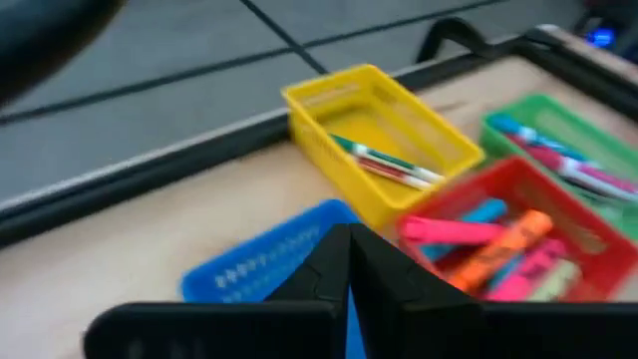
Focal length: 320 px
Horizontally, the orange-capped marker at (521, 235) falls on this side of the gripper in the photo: right
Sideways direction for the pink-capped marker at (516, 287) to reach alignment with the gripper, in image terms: left.
